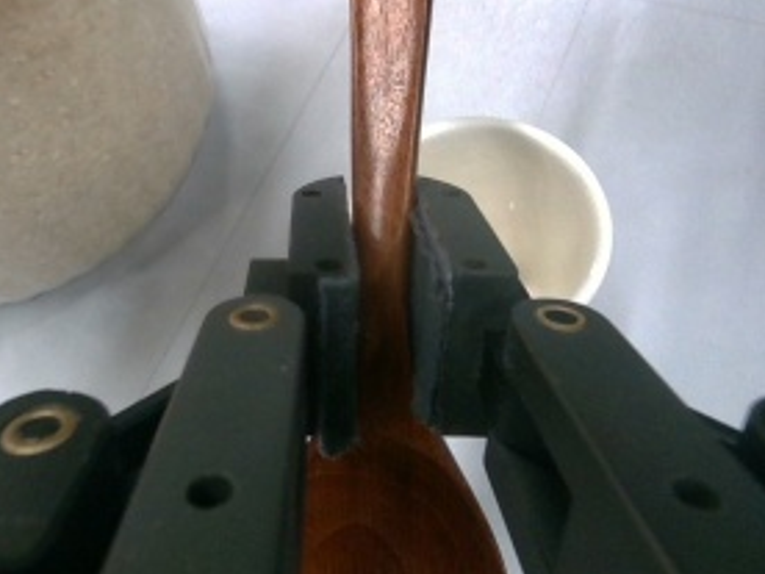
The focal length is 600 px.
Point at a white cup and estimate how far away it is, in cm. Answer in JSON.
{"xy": [530, 181], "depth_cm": 16.1}
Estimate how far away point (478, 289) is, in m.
0.08
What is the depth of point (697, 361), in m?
0.19
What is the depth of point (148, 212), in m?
0.22
